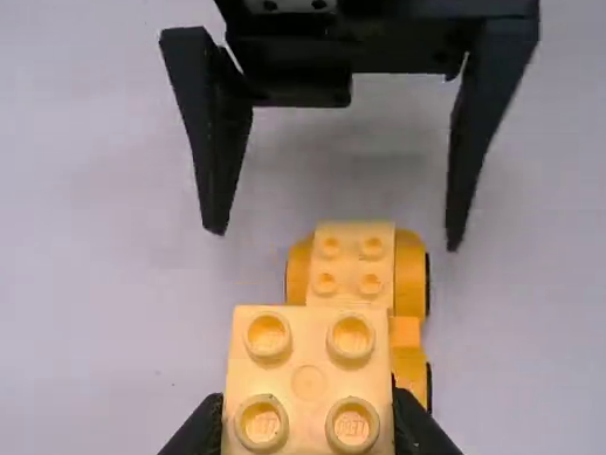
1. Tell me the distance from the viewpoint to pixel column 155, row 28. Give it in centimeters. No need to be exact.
about 39 centimeters
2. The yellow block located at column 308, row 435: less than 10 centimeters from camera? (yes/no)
yes
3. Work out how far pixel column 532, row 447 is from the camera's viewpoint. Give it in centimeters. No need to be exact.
about 16 centimeters
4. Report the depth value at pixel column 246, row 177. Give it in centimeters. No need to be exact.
about 27 centimeters
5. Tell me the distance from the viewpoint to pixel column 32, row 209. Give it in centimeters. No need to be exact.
about 29 centimeters
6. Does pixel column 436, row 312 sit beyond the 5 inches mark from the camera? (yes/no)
yes
